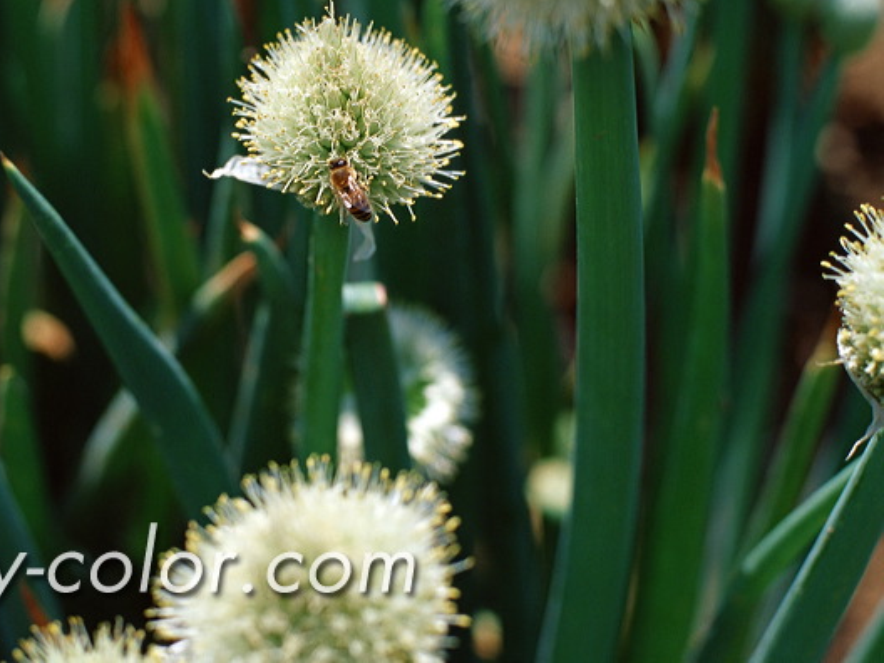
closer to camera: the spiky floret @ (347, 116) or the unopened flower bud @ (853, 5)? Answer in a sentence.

The closer one is the spiky floret.

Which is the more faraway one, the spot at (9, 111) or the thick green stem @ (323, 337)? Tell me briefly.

Farther: the spot at (9, 111)

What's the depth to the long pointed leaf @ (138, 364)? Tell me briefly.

About 34.5 cm from the camera.

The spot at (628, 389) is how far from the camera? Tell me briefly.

About 30.6 cm.

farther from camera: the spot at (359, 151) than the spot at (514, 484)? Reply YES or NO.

NO

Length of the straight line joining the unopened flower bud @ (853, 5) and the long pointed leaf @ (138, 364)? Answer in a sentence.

It's about 21.0 cm.

